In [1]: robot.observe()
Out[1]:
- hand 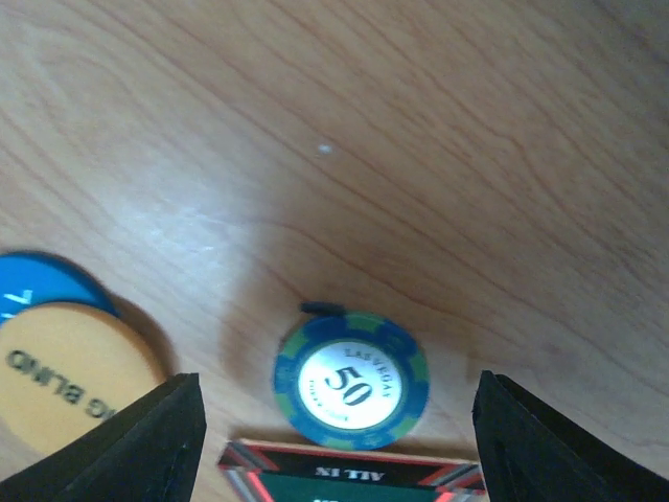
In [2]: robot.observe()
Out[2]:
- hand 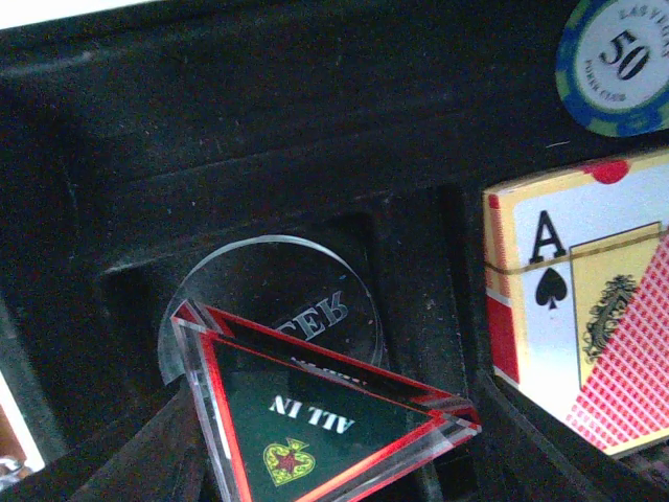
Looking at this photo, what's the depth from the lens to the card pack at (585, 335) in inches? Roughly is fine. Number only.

5

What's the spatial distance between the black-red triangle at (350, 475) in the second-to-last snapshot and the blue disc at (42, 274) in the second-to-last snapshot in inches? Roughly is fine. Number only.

4

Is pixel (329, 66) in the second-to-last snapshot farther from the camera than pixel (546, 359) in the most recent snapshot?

no

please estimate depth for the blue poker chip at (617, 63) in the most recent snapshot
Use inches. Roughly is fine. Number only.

4

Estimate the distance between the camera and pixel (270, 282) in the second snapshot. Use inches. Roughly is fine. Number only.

4

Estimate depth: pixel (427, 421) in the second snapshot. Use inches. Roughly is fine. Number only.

3

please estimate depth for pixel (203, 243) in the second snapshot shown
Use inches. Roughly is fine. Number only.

4

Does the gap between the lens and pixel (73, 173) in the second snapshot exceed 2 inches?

yes

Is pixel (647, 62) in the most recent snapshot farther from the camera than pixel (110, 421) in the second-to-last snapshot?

yes

